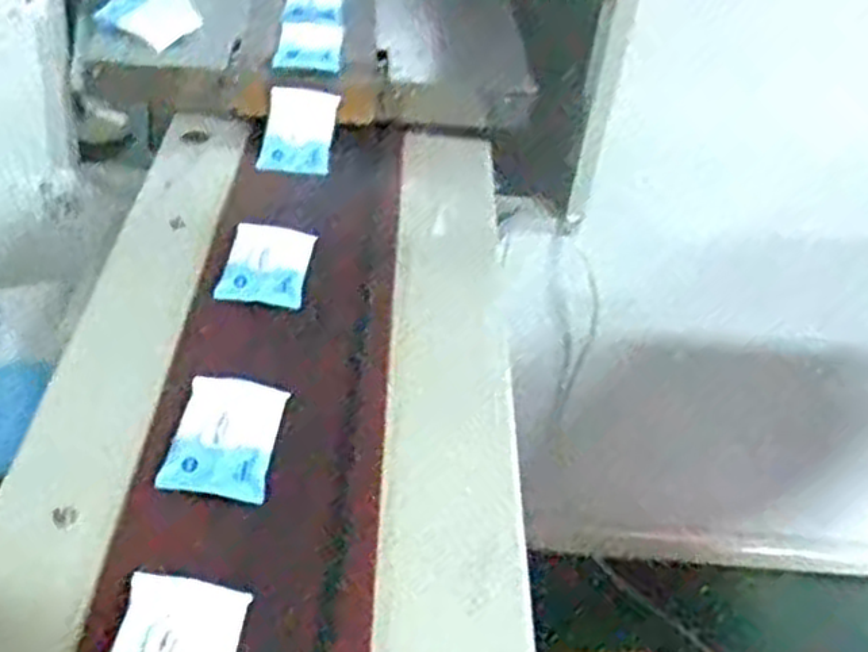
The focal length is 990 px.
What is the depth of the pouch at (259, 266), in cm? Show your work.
Opposite edges: (216, 283), (302, 303)
Actual size: about 9.4 cm
Size in the image = sqrt((302 - 216)^2 + (303 - 283)^2) = 88 px
Depth = focal length * actual size / size in the image = 990 * 9.4 / 88 = 105.8 cm
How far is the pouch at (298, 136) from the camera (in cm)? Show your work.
Opposite edges: (303, 88), (289, 173)
Actual size: about 11.5 cm
Size in the image = sqrt((303 - 289)^2 + (173 - 88)^2) = 86 px
Depth = focal length * actual size / size in the image = 990 * 11.5 / 86 = 132.4 cm
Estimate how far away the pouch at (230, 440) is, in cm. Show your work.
Opposite edges: (237, 377), (208, 494)
Actual size: about 10.1 cm
Size in the image = sqrt((237 - 208)^2 + (494 - 377)^2) = 121 px
Depth = focal length * actual size / size in the image = 990 * 10.1 / 121 = 82.6 cm
